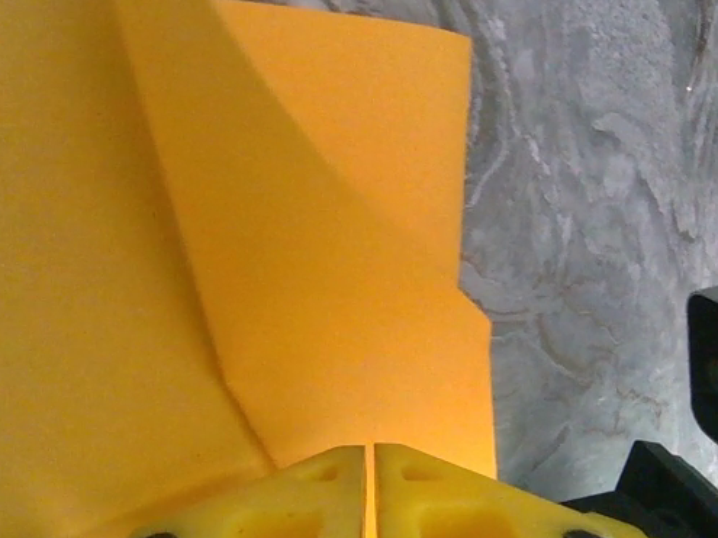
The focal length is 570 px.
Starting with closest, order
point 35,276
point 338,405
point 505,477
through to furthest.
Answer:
point 35,276, point 338,405, point 505,477

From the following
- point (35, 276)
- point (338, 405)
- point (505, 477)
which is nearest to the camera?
point (35, 276)

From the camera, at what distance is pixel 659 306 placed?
9.30 inches

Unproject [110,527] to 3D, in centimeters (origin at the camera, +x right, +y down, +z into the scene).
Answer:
(-3.6, 3.8, 8.3)

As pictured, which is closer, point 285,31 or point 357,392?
point 285,31

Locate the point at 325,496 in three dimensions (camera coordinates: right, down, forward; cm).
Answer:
(-0.4, 2.9, 7.2)

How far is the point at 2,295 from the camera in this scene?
69mm

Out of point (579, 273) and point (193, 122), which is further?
point (579, 273)

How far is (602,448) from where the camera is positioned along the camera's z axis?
0.711 ft

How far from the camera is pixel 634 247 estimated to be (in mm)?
207

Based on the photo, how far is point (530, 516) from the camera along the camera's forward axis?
67 millimetres

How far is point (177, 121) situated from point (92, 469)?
0.165 ft

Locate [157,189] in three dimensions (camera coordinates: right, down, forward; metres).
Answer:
(-0.028, -0.011, 0.080)

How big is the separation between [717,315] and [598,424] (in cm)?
8.8

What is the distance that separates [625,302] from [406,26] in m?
0.148

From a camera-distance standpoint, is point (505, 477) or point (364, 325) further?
point (505, 477)

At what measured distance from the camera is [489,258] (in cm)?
14.3

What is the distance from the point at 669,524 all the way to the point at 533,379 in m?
0.051

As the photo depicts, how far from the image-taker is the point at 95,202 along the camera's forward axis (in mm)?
75

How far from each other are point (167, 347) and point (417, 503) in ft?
0.139

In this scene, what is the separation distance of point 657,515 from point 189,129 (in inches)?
6.07

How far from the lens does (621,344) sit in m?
0.213

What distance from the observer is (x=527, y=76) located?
14.2 centimetres
